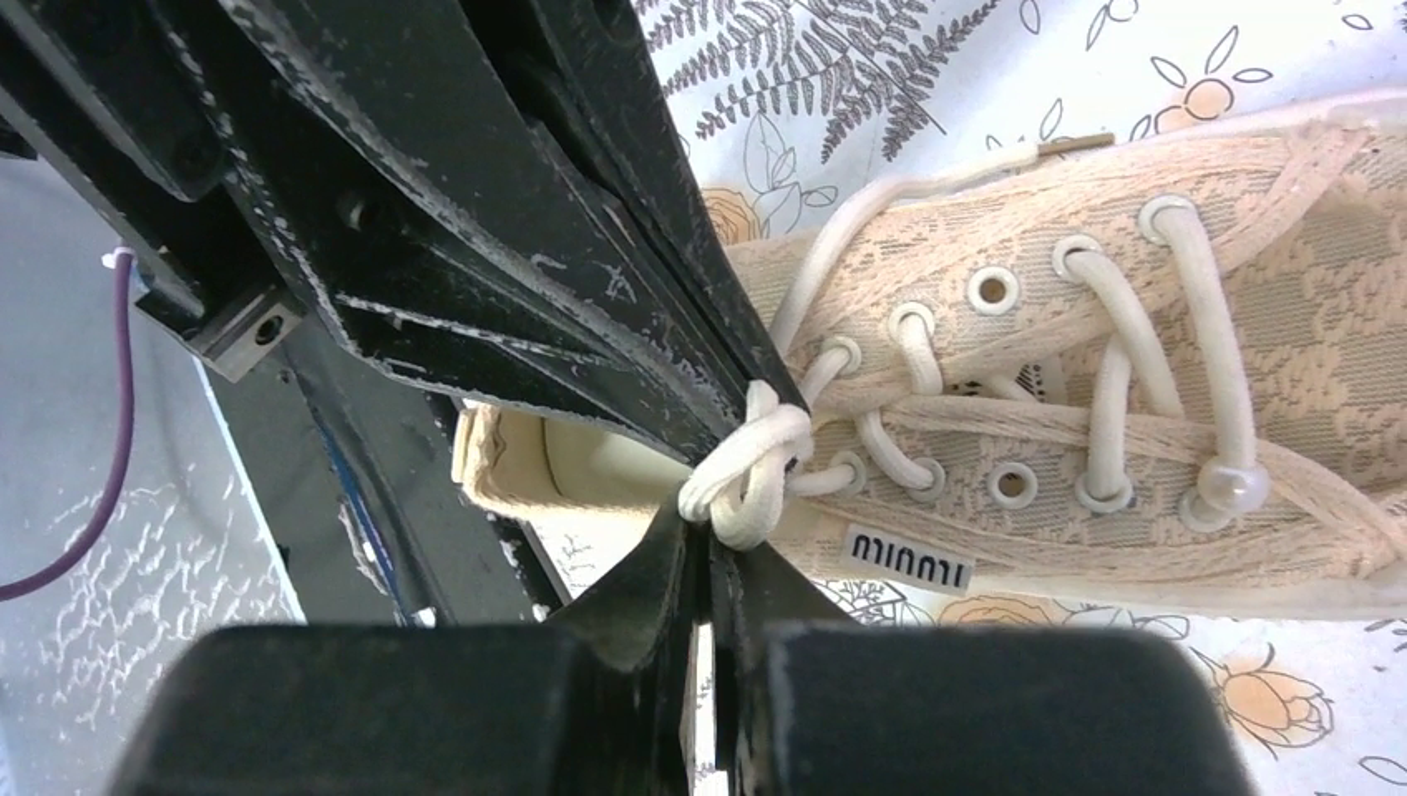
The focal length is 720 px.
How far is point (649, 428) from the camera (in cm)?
12.8
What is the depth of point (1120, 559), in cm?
12.5
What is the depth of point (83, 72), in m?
0.07
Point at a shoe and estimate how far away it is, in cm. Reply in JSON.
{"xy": [1180, 264], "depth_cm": 11.9}
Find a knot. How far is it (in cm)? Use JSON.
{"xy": [735, 488], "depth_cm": 11.4}
